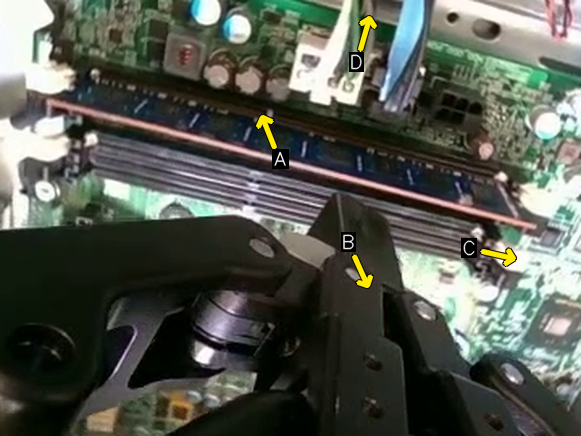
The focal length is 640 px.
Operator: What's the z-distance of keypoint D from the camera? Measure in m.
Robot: 0.141 meters
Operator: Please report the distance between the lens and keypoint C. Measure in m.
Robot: 0.203 meters
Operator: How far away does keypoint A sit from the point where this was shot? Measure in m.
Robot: 0.192 meters
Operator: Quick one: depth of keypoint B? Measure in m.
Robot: 0.122 meters
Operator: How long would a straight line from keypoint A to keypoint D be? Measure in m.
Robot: 0.059 meters
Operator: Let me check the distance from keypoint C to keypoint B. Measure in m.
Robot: 0.099 meters
